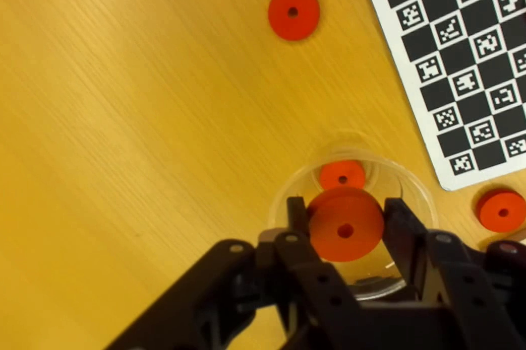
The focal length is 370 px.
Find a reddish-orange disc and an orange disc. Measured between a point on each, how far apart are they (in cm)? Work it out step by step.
Reddish-orange disc: at (502, 208), depth ≈ 29.5 cm
Orange disc: at (294, 8), depth ≈ 26.6 cm
Difference in the image plane ≈ 22.3 cm
Depth difference = 29.5 - 26.6 = 2.9 cm
Distance = √(difference in the image plane² + depth difference²) = √(22.3² + 2.9²) = 22.5 cm
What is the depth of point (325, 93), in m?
0.291
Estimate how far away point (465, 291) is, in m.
0.093
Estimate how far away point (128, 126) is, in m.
0.323
